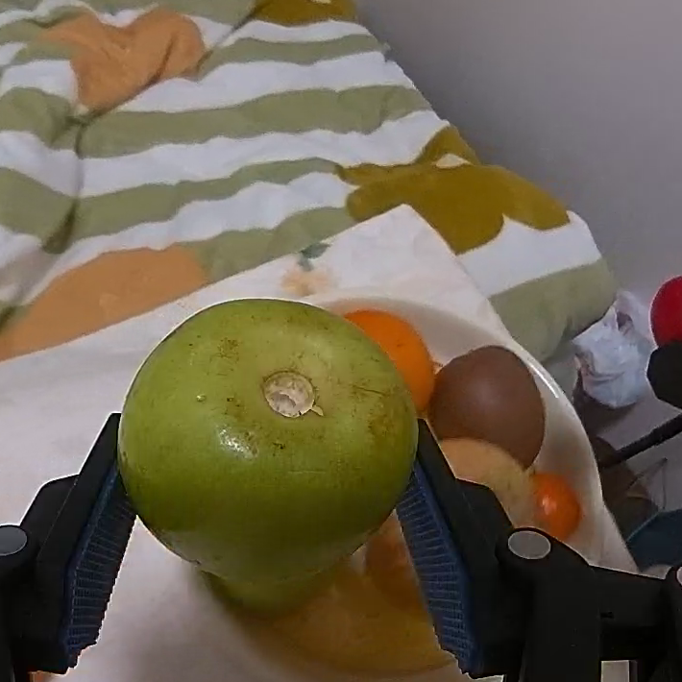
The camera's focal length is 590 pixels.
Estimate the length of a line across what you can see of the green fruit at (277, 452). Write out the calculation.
Physical size ≈ 4.6 cm
Opposite edges: (164, 339), (365, 539)
Size in pixels = √((365 − 164)² + (539 − 339)²) = 284 px
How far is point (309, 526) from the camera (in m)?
0.08
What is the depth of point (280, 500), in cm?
7.9
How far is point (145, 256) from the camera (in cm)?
51.8
